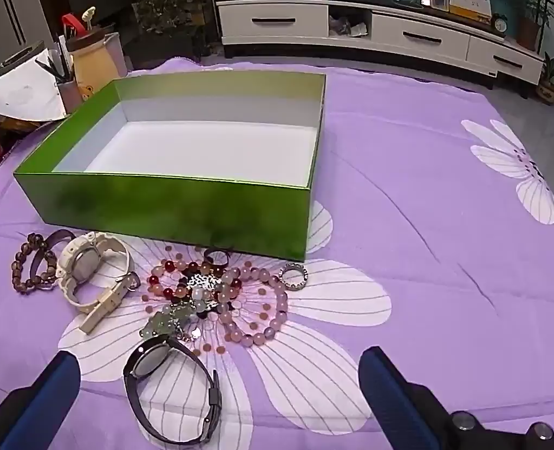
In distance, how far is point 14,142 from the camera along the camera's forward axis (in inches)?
17.45

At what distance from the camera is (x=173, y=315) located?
0.691 feet

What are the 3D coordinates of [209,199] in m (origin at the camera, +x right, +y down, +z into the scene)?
(-0.047, -0.018, 0.228)

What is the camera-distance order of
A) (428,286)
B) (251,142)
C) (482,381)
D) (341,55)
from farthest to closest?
1. (341,55)
2. (251,142)
3. (428,286)
4. (482,381)

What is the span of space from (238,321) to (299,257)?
0.227 feet

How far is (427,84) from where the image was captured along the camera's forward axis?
1.711ft

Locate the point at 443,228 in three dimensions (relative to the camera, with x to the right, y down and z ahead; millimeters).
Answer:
(158, 0, 288)

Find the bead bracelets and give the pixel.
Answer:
(253, 300)

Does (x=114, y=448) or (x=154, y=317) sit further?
(x=154, y=317)

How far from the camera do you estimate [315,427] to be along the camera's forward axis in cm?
17.5

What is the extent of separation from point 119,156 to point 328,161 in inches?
9.69

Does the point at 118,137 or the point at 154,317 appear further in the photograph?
the point at 118,137

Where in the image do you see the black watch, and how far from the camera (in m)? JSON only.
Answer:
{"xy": [172, 392], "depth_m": 0.188}

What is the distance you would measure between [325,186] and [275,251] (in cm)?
10.1

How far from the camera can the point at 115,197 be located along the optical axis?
0.24 meters

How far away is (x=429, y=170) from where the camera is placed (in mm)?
347

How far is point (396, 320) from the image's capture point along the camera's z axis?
225 mm

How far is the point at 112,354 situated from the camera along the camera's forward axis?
0.20 metres

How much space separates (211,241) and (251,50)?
1.83 m
